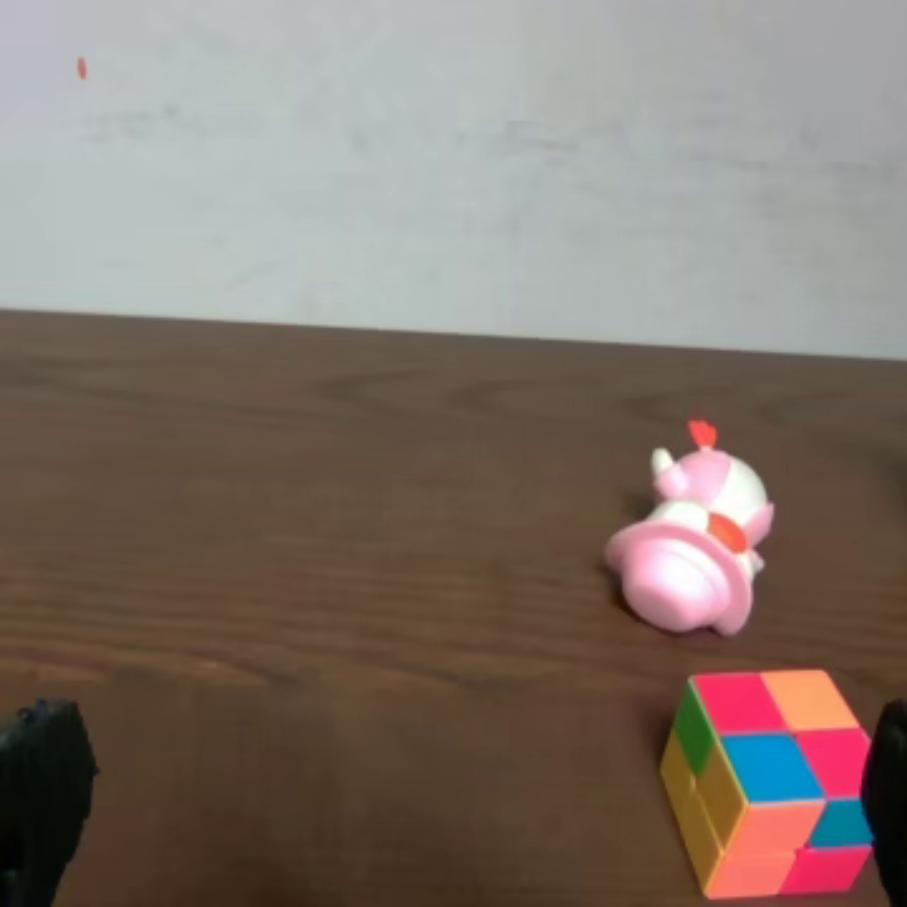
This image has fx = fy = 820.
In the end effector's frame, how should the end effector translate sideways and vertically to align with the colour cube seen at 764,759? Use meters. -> You'd move 0.091 meters right and 0.117 meters down.
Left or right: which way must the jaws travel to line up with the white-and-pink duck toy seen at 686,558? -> Easy: right.
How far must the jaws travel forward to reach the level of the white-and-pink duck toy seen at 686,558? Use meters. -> 0.216 meters along the approach axis.
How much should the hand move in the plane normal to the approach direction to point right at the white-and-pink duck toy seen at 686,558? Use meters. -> You'd move 0.092 meters right and 0.115 meters down.
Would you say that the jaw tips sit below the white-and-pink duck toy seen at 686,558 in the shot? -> Yes.
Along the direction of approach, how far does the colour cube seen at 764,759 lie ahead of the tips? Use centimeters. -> Still 10.9 centimeters.
